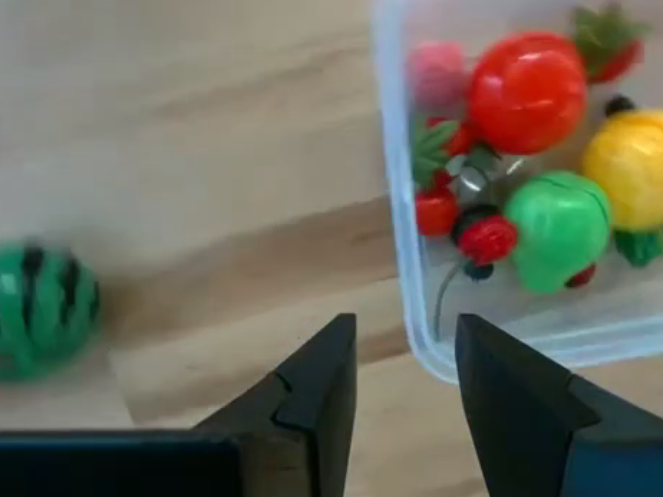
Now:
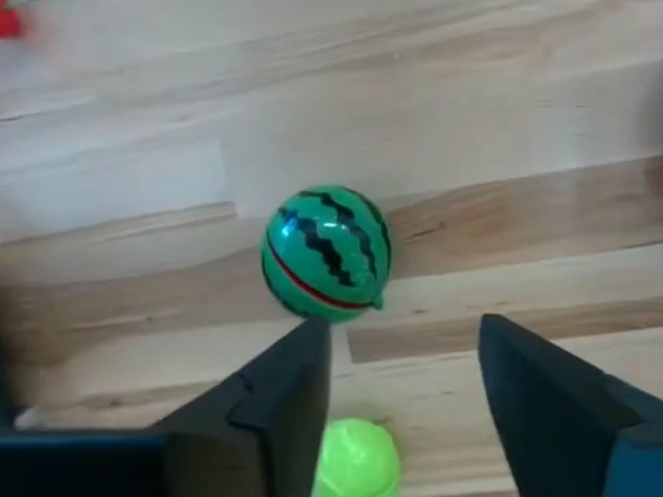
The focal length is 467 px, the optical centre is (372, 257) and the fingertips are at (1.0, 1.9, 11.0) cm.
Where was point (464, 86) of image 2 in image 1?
[201, 141]
